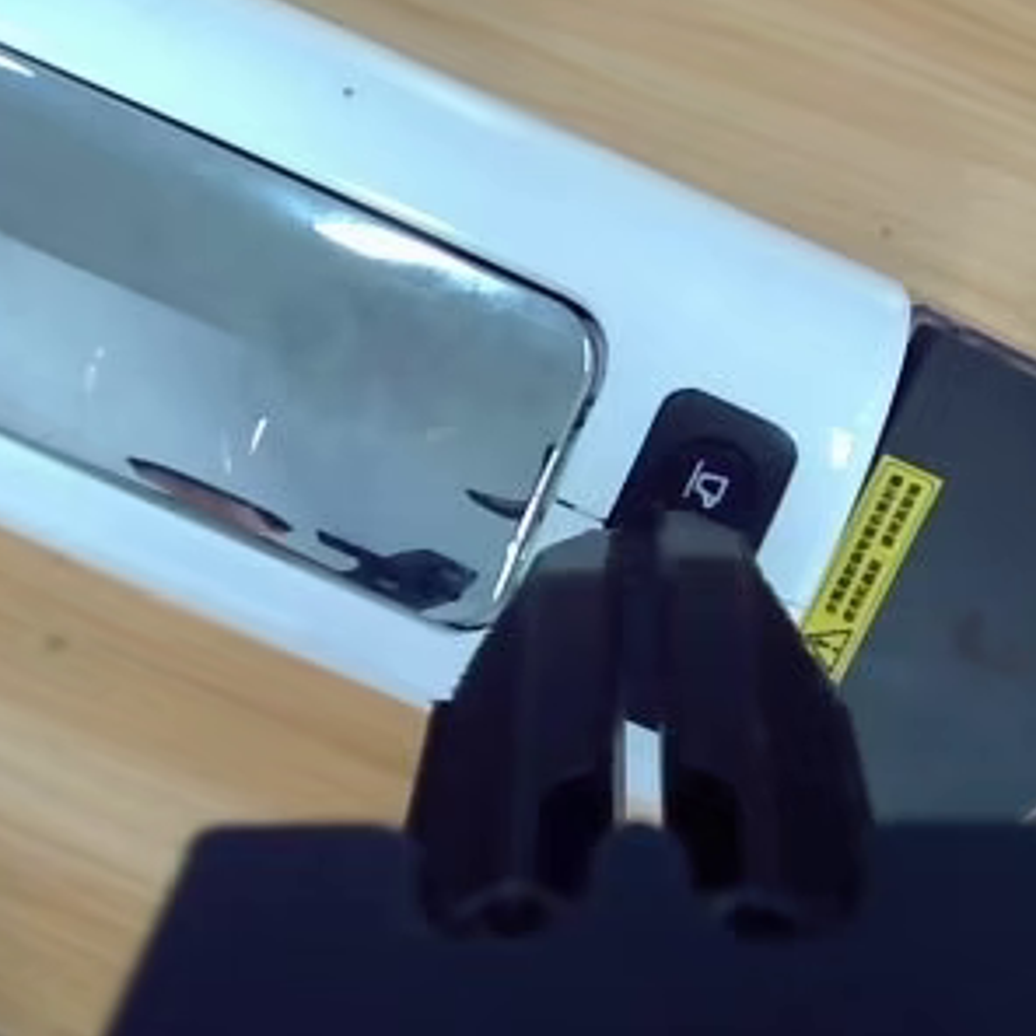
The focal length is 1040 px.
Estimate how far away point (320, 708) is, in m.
0.384
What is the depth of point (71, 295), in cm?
14.1
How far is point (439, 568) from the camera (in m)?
0.149
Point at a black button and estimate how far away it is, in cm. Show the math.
Location: (712, 460)
Edge pixels: (642, 451), (774, 509)
Size in pixels = sqrt((774 - 642)**2 + (509 - 451)**2) = 144 px
Physical size ~ 2.0 cm
Depth = focal length * physical size / size in pixels = 1040 * 2.0 / 144 = 14.4 cm
